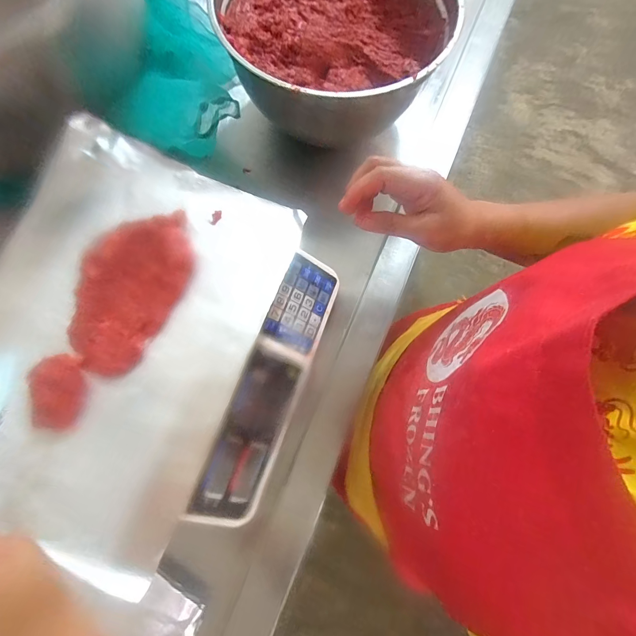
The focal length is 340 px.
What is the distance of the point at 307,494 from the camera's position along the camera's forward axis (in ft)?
1.881

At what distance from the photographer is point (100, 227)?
41.4 cm

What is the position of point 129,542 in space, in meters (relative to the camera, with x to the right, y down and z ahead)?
(-0.171, 0.203, 0.310)

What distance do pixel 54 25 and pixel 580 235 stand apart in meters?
0.638

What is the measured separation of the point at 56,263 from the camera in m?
0.395

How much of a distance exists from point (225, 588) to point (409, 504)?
30.9 cm

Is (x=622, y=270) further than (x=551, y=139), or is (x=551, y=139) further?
(x=551, y=139)

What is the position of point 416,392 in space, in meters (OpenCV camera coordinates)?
(0.088, 0.066, 0.306)

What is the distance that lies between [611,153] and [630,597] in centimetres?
203.1

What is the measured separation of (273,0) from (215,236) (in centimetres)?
33.5

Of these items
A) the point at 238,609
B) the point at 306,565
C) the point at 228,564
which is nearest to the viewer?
the point at 238,609

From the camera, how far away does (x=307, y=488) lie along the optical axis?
583mm

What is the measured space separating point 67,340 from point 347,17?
0.554 meters

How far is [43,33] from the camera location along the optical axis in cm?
42.2

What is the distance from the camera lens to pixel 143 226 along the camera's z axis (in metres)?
0.379

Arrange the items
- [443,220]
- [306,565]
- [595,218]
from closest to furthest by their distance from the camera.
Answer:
[443,220]
[595,218]
[306,565]

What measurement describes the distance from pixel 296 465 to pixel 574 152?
5.927ft

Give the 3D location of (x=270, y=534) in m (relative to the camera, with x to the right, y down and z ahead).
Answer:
(-0.070, 0.321, 0.505)

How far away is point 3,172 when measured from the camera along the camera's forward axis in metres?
0.491

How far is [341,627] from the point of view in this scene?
451mm

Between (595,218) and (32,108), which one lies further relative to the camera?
(32,108)

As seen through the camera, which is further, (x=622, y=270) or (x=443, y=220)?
(x=443, y=220)

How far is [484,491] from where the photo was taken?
0.182m
